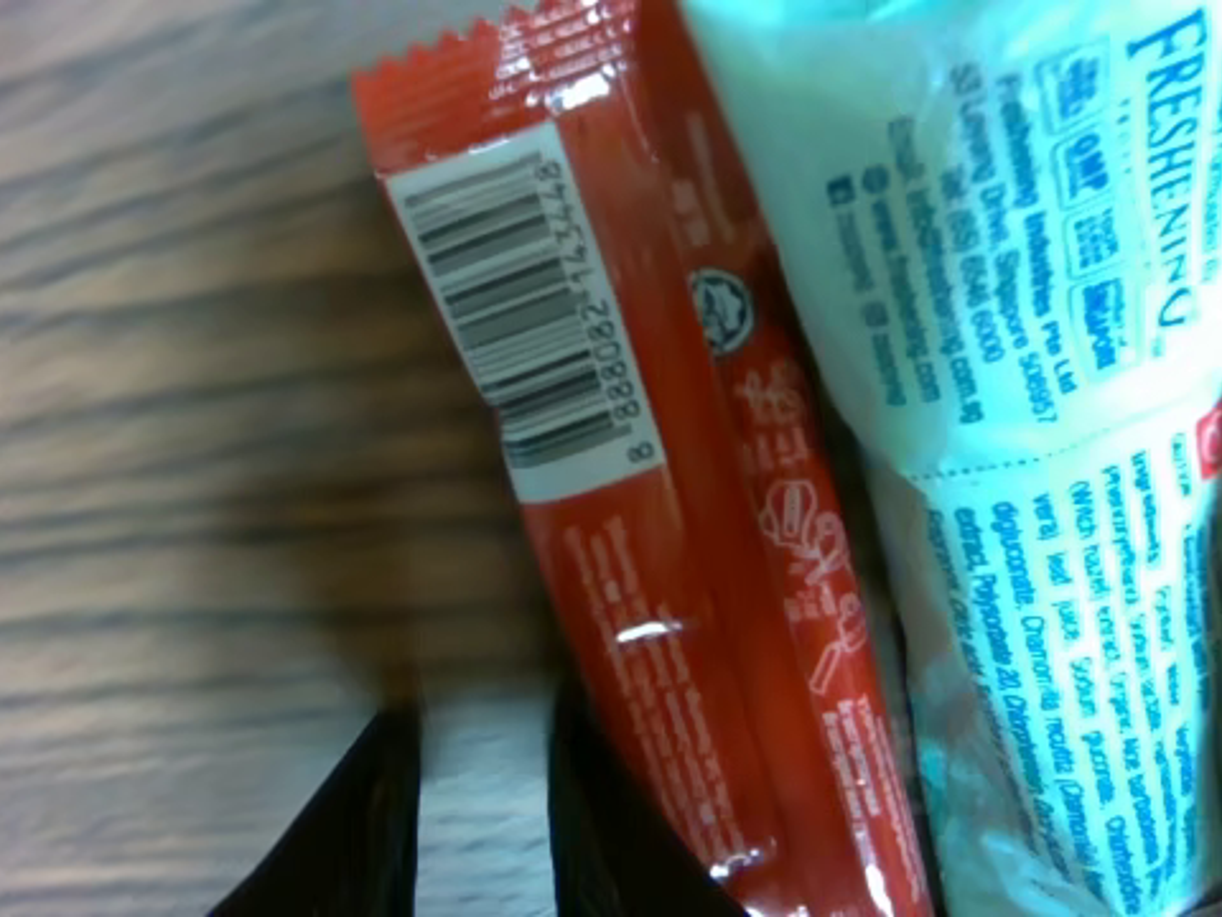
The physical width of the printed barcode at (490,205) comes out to 14 millimeters.
